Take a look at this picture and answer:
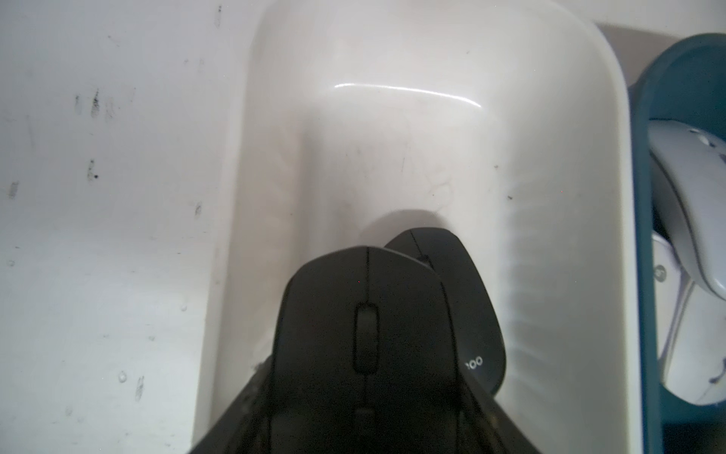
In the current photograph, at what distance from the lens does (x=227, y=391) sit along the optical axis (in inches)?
3.34

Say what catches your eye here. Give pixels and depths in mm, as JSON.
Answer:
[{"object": "white box", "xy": [550, 196], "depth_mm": 138}, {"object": "black mouse", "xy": [365, 333], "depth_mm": 72}]

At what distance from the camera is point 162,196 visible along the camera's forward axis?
0.492 feet

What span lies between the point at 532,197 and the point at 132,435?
0.256 metres

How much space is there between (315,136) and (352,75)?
0.040 meters

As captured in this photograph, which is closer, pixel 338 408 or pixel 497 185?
pixel 338 408

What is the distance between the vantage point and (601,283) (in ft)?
0.361

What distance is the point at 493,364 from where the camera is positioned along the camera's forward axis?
0.127m

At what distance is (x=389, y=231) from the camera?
0.160 metres

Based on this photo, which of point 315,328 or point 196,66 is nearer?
point 315,328

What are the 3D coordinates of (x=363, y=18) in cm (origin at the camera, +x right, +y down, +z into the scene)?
(0.1, -9.3, 12.4)

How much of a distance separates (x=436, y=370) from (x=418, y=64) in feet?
0.480

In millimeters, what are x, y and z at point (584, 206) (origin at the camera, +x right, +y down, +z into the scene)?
(106, -7, 120)

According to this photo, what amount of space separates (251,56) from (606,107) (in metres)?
0.154

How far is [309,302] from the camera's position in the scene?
76 millimetres

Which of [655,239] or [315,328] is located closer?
[315,328]

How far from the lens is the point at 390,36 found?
0.436 feet

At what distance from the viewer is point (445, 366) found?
2.89 inches
